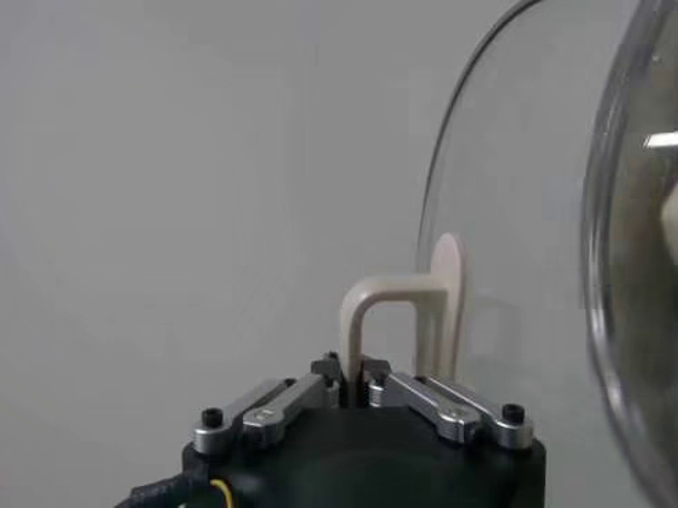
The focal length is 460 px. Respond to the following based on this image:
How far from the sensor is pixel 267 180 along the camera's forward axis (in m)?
0.55

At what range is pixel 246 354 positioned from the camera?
0.56m

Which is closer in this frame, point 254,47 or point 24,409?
point 254,47

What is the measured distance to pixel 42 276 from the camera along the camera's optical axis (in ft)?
1.98

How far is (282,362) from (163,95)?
364 mm

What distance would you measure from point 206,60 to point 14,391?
527mm

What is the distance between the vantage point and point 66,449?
1.994 feet

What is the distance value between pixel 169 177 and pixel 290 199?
161mm

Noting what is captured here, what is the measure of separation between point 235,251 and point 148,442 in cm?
28.2

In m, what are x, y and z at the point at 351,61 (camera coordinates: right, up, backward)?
(0.014, 0.222, -0.526)

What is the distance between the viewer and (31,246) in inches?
23.73

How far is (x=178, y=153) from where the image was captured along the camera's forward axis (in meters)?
0.56

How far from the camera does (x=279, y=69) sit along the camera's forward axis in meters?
0.54

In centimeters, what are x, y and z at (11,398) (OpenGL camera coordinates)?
(-46.3, -20.4, -61.8)

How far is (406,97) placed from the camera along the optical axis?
0.52 meters

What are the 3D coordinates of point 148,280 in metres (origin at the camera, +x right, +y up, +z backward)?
(-0.247, -0.035, -0.578)

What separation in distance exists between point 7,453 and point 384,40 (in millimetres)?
752

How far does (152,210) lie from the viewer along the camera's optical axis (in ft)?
1.88

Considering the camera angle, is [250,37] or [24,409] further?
[24,409]

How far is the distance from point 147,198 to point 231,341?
0.697 ft
